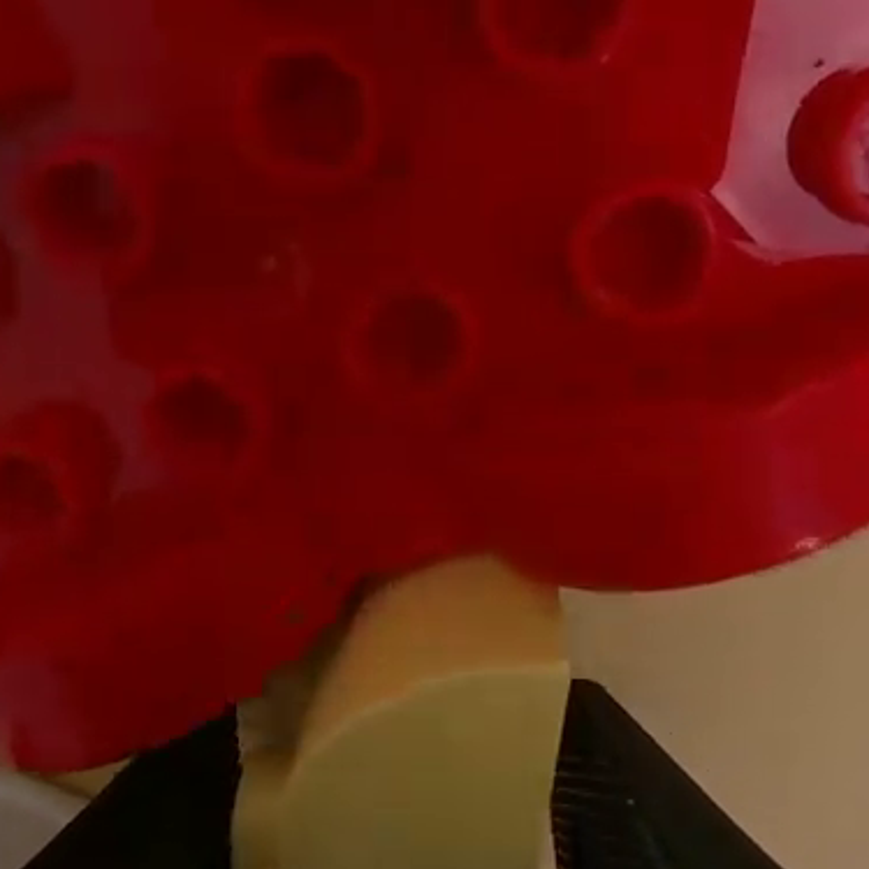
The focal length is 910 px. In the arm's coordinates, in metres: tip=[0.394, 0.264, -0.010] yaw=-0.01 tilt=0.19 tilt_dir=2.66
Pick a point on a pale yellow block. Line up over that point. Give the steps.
Pale yellow block: pixel (418, 830)
Going straight down, the gripper lands at: (397, 737)
Offset right in the picture ≈ 0.006 m
Offset up in the picture ≈ 0.011 m, after correcting for the viewing angle (in raw pixels, the point is below the landing spot)
Picture right, in the arm's axes = (cos(yaw), sin(yaw)) = (cos(-0.01), sin(-0.01)) = (1.000, -0.010)
Picture up, in the arm's axes = (-sin(yaw), cos(yaw)) = (0.010, 1.000)
Move = offset right · picture right + offset up · picture up = 0.006 · (1.000, -0.010) + 0.011 · (0.010, 1.000) = (0.006, 0.011) m
Target = tip + move = (0.394, 0.264) + (0.006, 0.011) = (0.400, 0.275) m
Distance to move = √(0.006² + 0.011²) = 0.013 m
Already lined up (within 0.02 m)? 0.013 < 0.02, so yes
